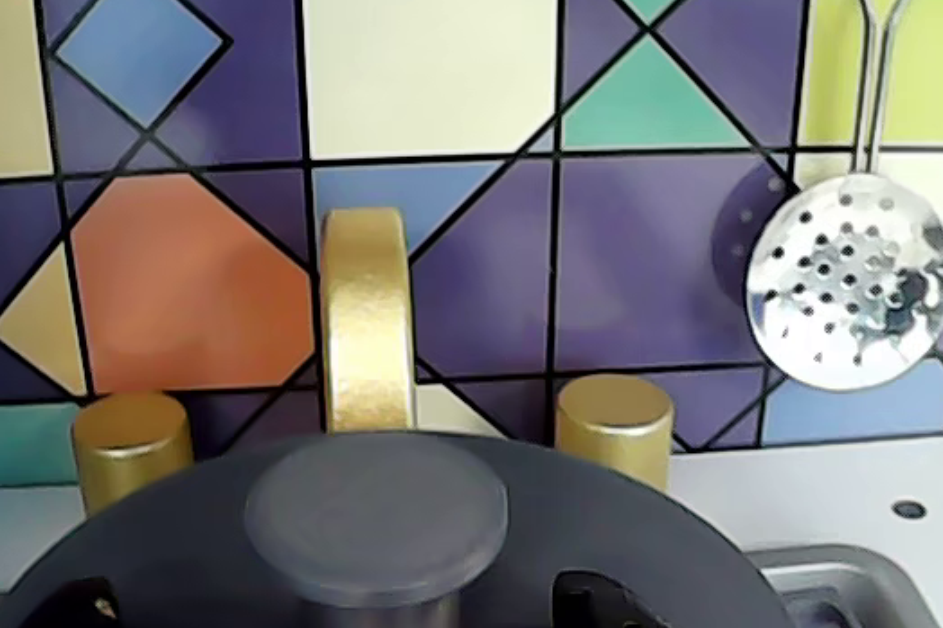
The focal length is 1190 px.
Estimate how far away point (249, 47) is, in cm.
26.1
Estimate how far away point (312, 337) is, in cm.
29.7
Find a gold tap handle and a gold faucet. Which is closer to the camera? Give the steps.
Gold tap handle: pixel (132, 454), depth ≈ 26.8 cm
Gold faucet: pixel (366, 315), depth ≈ 21.7 cm
Depths: 21.7 < 26.8
Closer to the camera: gold faucet
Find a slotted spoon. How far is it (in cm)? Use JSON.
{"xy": [850, 281], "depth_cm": 28.2}
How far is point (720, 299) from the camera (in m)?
0.301
